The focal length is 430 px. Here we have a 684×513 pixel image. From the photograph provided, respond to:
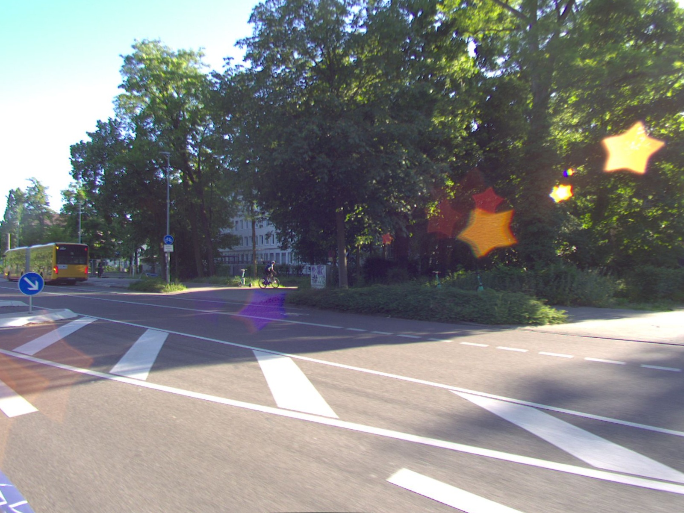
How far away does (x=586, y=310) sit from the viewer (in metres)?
14.2

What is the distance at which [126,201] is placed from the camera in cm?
3039

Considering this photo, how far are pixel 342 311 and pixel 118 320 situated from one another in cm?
672

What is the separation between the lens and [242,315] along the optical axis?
42.4ft

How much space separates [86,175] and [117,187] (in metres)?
2.22

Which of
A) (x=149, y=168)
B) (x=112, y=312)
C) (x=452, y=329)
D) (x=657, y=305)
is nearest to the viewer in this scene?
(x=452, y=329)

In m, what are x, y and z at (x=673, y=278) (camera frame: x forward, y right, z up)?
(17.48, 13.02, -0.85)

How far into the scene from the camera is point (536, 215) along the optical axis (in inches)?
700

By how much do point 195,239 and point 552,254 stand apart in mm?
29171

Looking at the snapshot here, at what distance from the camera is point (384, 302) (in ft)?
43.4

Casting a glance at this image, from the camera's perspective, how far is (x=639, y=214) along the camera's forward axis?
65.4ft

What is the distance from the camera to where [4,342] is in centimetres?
791

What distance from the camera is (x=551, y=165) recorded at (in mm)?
18304

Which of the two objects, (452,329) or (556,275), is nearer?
(452,329)

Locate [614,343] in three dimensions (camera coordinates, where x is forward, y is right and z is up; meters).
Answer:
(8.77, 5.41, -1.69)

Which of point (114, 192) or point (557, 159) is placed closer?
point (557, 159)

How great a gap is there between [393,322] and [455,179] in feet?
37.1

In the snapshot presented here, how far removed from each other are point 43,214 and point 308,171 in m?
82.7

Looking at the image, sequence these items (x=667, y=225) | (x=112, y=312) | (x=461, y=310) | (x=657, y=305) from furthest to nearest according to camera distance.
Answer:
(x=667, y=225) → (x=657, y=305) → (x=112, y=312) → (x=461, y=310)

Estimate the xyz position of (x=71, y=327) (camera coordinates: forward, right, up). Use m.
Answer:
(9.52, -6.23, -1.59)

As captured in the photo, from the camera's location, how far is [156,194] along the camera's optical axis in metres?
32.7

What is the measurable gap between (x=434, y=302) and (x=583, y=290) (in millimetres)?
6310

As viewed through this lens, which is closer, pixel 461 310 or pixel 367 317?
pixel 461 310
